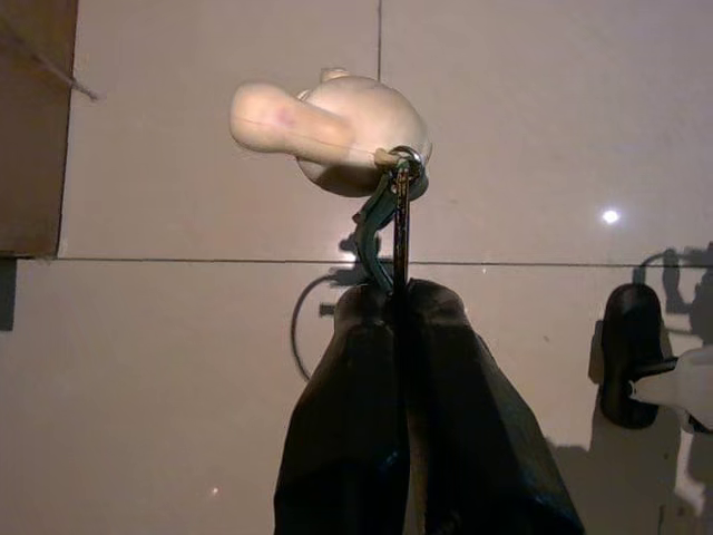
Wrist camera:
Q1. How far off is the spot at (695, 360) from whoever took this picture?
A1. Estimated at 42.0 cm.

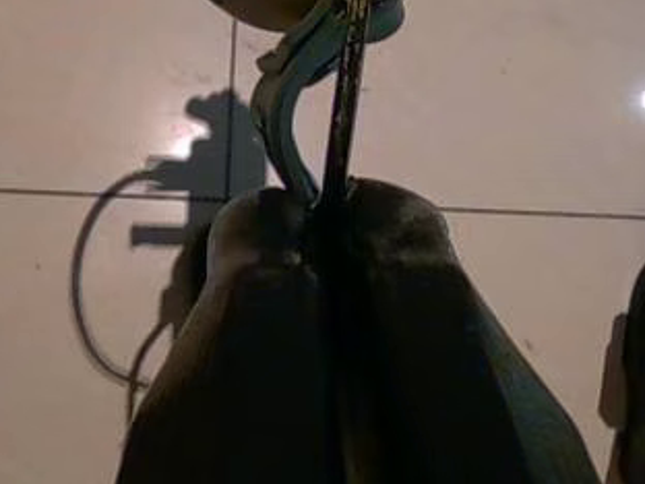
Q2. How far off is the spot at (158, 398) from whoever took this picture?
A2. Estimated at 7.1 cm.

